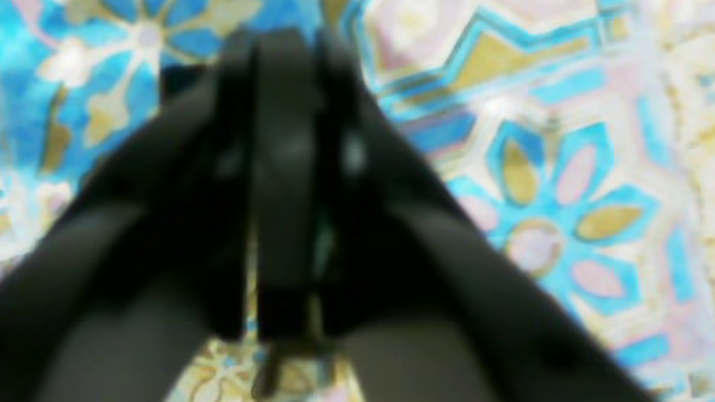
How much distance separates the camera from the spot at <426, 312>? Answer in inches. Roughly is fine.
About 3 in from the camera.
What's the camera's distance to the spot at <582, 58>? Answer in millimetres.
Close to 205 mm.
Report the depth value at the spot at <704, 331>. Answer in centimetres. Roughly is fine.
It's 22 cm away.
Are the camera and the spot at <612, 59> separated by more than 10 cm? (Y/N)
Y
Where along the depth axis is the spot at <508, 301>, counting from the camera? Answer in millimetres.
Around 74 mm.
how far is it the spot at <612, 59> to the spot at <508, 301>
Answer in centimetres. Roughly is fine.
They're about 15 cm apart.
